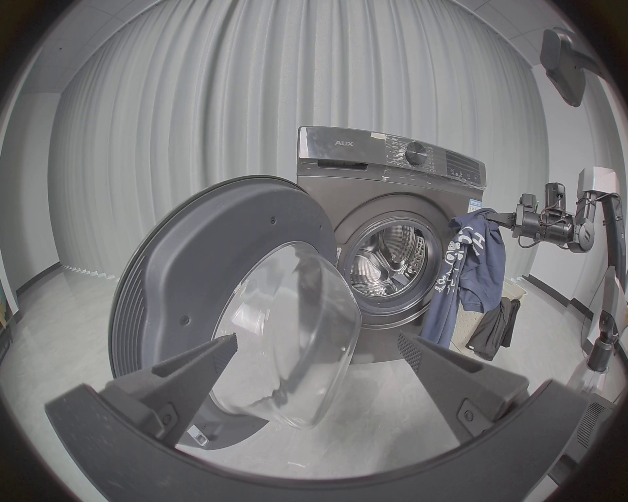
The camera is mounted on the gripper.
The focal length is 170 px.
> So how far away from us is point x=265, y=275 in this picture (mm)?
Estimated at 184 mm.
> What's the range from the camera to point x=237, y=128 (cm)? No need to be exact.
The depth is 74 cm.
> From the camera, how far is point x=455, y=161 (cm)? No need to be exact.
36 cm.
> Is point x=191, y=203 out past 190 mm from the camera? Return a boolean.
False
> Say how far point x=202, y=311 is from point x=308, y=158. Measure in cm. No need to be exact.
I get 36 cm.
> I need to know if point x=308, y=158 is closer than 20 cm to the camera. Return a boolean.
False
